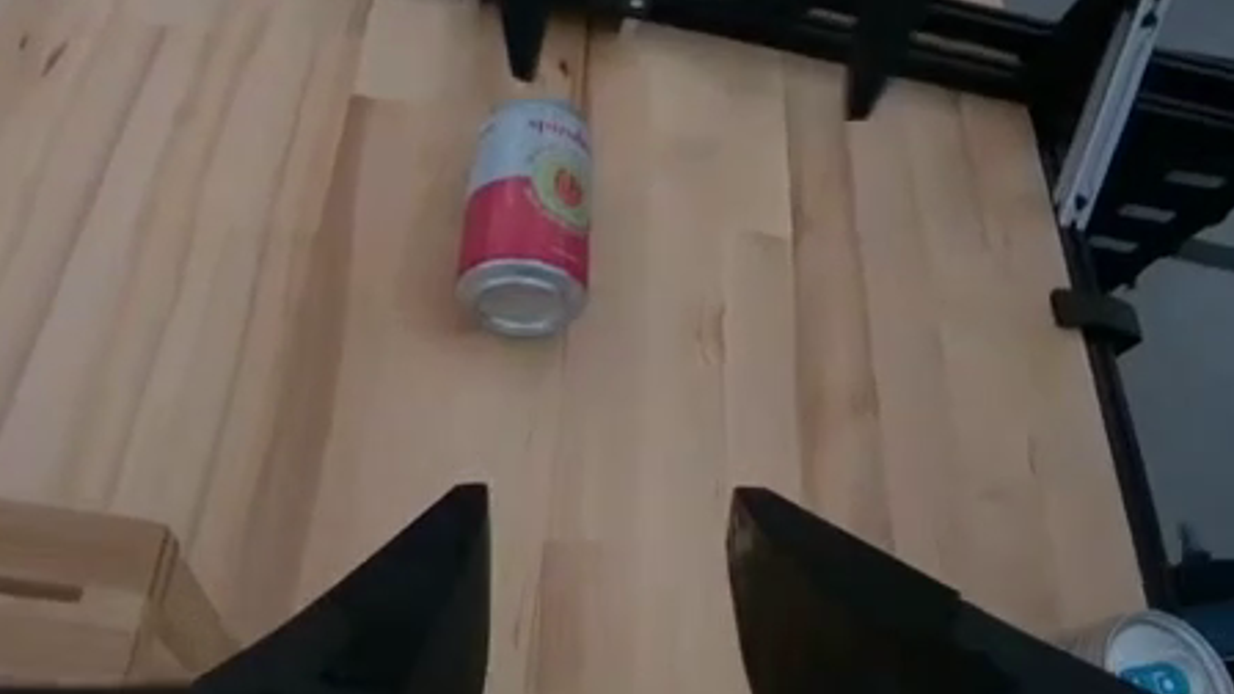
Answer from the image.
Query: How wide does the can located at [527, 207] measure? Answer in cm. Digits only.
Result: 6.3
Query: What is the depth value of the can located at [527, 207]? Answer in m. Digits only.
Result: 0.442
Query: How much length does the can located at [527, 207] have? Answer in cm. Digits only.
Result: 12.6
